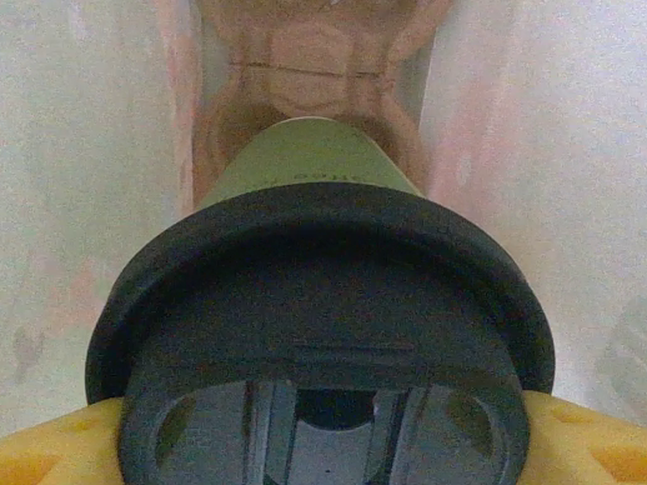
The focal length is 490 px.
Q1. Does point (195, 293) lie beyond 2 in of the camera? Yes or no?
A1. Yes

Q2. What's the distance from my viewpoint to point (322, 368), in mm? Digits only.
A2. 69

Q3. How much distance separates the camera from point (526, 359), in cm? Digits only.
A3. 9.6

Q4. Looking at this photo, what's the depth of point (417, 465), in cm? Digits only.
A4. 8.4

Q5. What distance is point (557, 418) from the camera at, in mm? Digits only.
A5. 81

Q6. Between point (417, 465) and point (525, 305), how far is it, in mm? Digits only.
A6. 34

